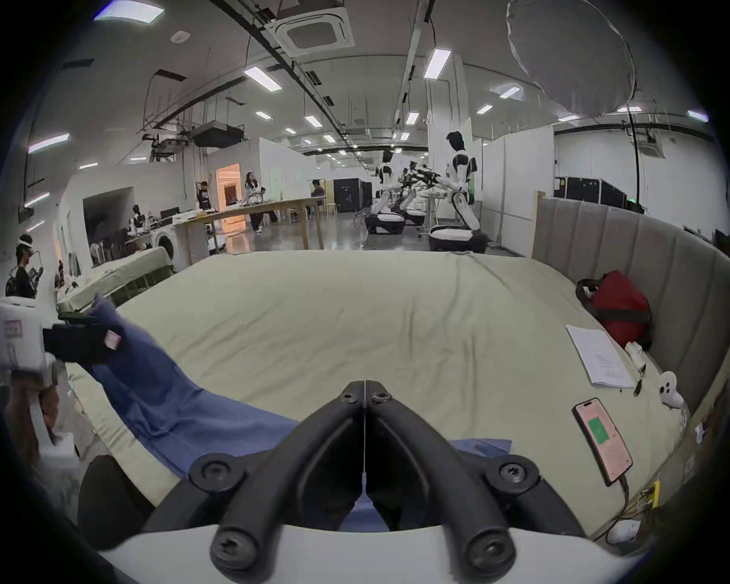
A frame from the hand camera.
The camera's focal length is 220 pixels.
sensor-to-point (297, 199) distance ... 1.68 m
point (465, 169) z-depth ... 1.90 m
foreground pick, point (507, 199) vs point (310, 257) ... point (310, 257)
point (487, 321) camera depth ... 0.46 m
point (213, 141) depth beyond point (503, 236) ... 1.67 m
